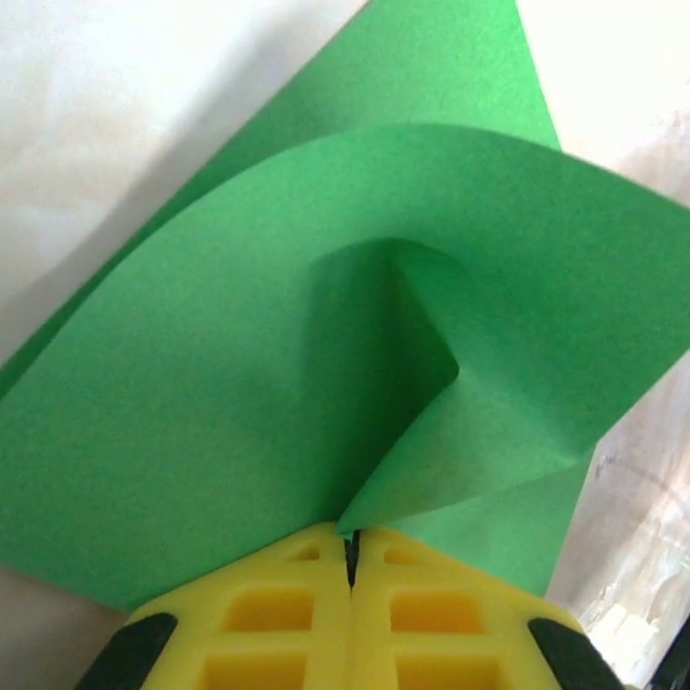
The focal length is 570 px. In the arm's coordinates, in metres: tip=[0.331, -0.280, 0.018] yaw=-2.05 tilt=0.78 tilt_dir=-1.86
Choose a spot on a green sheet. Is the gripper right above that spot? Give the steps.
Green sheet: pixel (394, 327)
Going straight down, the gripper lands at: (341, 548)
Error right in the picture ≈ 0.004 m
Error up in the picture ≈ 0.039 m
Picture right, in the arm's axes = (cos(yaw), sin(yaw)) = (cos(-2.05), sin(-2.05)) = (-0.461, -0.887)
Picture up, in the arm's axes = (-sin(yaw), cos(yaw)) = (0.887, -0.461)
Move = error right × picture right + error up × picture up = 0.004 × (-0.461, -0.887) + 0.039 × (0.887, -0.461) = (0.033, -0.022) m
New position = tip + move = (0.331, -0.280) + (0.033, -0.022) = (0.364, -0.302) m
Length of the move = √(0.033² + (-0.022)²) = 0.040 m
Lined up (within 0.02 m)? 0.040 ≥ 0.02, so no
